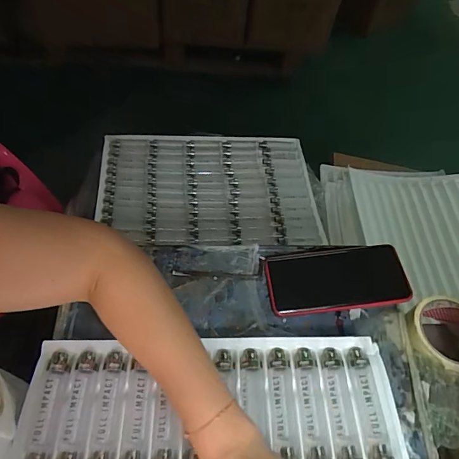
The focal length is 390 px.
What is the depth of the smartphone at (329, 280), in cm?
46.1
